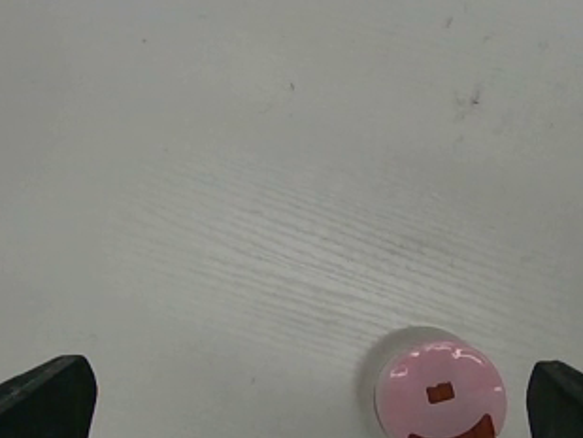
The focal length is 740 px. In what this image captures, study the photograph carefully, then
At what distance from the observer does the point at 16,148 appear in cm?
40.0

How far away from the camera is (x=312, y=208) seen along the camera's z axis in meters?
0.382

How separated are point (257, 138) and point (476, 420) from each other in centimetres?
19.5

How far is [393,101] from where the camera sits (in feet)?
1.275

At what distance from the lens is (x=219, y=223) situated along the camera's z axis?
0.384m

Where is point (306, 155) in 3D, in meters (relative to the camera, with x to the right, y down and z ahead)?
(0.008, -0.032, 0.387)

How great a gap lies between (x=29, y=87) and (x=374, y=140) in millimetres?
184

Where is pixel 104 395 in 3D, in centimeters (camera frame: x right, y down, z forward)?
(-9.4, 8.9, 37.2)

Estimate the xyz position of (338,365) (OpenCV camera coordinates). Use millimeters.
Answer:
(24, 74, 366)

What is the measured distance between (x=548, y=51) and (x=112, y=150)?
0.766 feet

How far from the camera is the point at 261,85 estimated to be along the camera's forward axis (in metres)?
0.396

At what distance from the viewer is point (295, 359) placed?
1.208 ft

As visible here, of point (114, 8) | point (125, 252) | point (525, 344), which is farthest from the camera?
point (114, 8)

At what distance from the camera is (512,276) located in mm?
367

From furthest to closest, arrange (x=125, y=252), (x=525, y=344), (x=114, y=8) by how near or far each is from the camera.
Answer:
(x=114, y=8) → (x=125, y=252) → (x=525, y=344)

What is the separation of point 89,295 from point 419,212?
0.174 m

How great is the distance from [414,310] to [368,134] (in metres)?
0.094

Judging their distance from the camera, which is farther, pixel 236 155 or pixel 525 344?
pixel 236 155

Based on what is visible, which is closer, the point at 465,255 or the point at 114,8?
the point at 465,255

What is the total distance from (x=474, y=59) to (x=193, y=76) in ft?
0.484

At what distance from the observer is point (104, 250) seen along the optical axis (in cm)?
38.6

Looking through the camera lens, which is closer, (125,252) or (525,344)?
(525,344)

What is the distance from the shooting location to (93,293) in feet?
1.255
